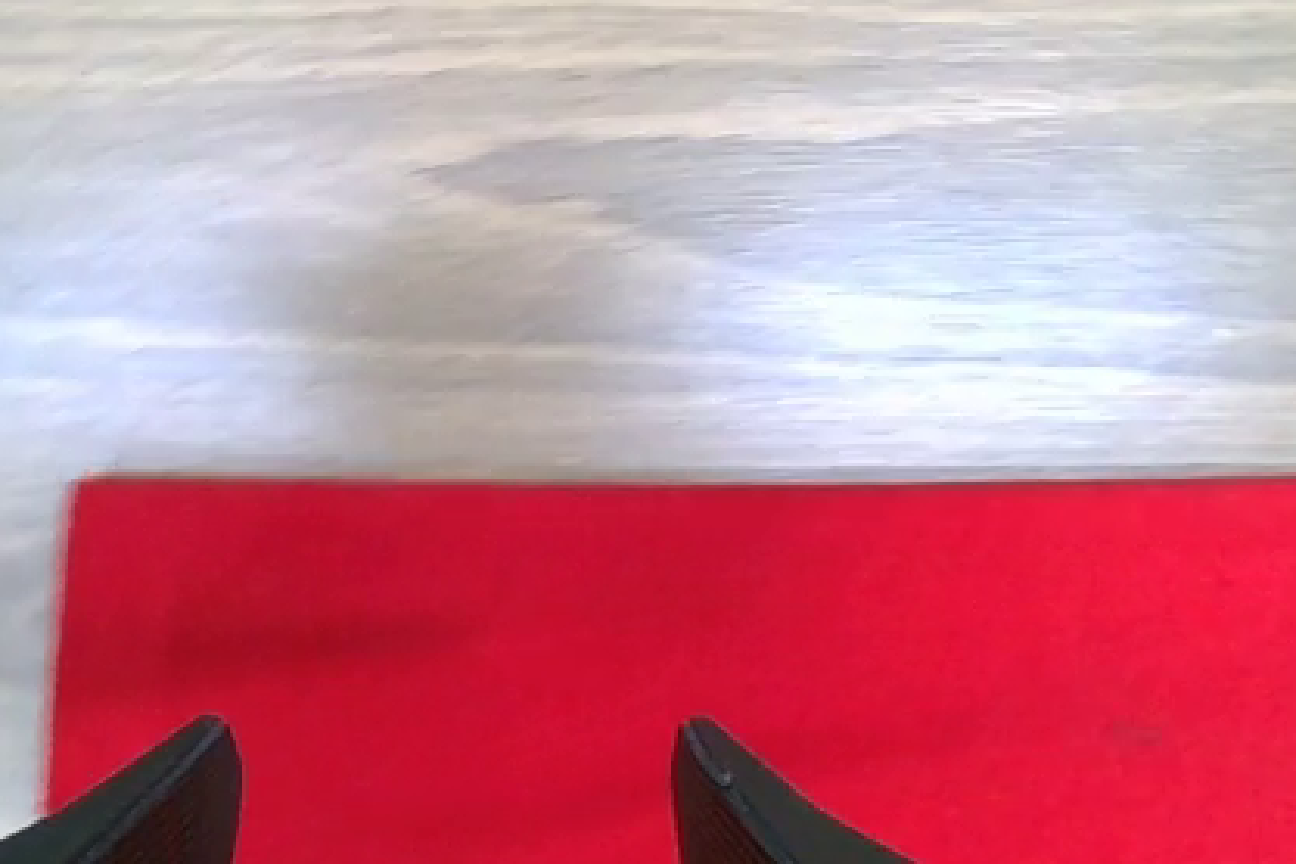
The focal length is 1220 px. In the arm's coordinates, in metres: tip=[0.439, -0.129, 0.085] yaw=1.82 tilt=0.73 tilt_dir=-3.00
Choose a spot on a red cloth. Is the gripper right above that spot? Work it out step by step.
Red cloth: pixel (1163, 716)
Where the gripper would land: (431, 622)
Error right in the image ~ 0.143 m
Error up in the image ~ -0.023 m
Image right, in the arm's axes = (cos(yaw), sin(yaw)) = (cos(1.82), sin(1.82)) = (-0.247, 0.969)
Image up, in the arm's axes = (-sin(yaw), cos(yaw)) = (-0.969, -0.247)
Move = error right * image right + error up * image up = 0.143 * (-0.247, 0.969) + (-0.023) * (-0.969, -0.247) = (-0.013, 0.144) m
Goal = tip + move = (0.439, -0.129) + (-0.013, 0.144) = (0.426, 0.015) m
Length of the move = sqrt((-0.013)**2 + 0.144**2) = 0.145 m
Lined up (within 0.02 m)? 0.145 >= 0.02, so no
